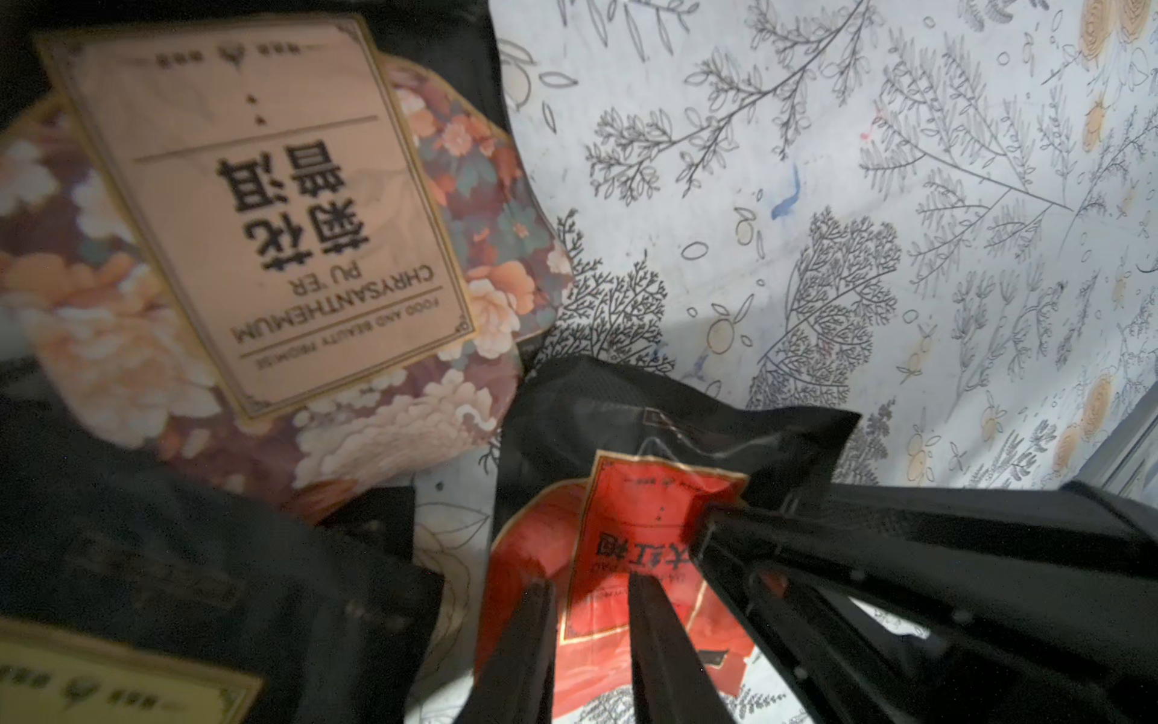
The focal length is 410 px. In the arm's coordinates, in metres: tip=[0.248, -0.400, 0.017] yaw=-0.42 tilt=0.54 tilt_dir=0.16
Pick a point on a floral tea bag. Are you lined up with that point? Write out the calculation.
Floral tea bag: pixel (263, 207)
Spot straight below the gripper: (585, 595)
Offset right in the image ≈ -0.051 m
Offset up in the image ≈ 0.077 m
Image right, in the arm's axes = (cos(yaw), sin(yaw)) = (cos(-0.42), sin(-0.42)) = (0.913, -0.408)
Image up, in the arm's axes = (-sin(yaw), cos(yaw)) = (0.408, 0.913)
Move = offset right · image right + offset up · image up = -0.051 · (0.913, -0.408) + 0.077 · (0.408, 0.913) = (-0.015, 0.091) m
New position = tip + move = (0.248, -0.400) + (-0.015, 0.091) = (0.233, -0.309) m
Distance to move = √((-0.015)² + 0.091²) = 0.092 m
Lined up (within 0.02 m)? 0.092 ≥ 0.02, so no
